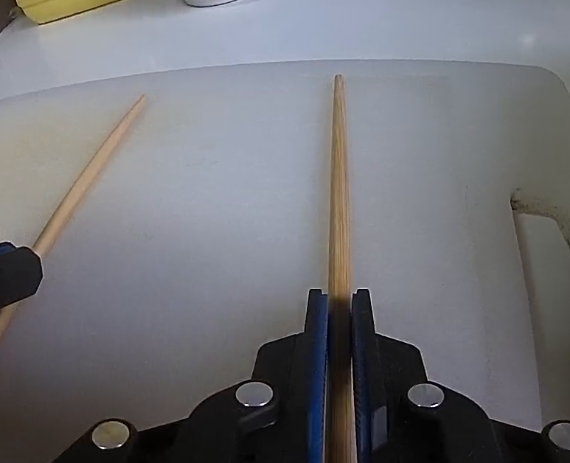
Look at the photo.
how far away is the point at (301,155) from the camera in this shot
Tell me briefly.
The depth is 17.9 cm.
Guess how far the point at (436,326) is from the lens. Tell me briefly.
It's roughly 12.7 cm from the lens.
Quick one: the point at (25,268) or the worktop near (371,9), which is farther out from the camera? Tell me briefly.
The worktop near (371,9), it's more distant.
Determine whether the point at (513,37) is located at a distance greater than 9.6 cm from the camera.
yes
